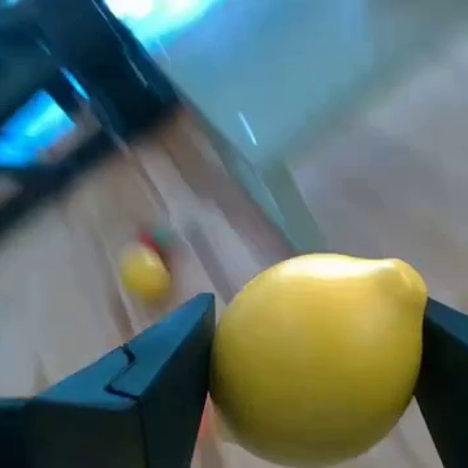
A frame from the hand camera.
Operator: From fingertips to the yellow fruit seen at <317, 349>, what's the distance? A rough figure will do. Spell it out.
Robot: Thirty-three millimetres
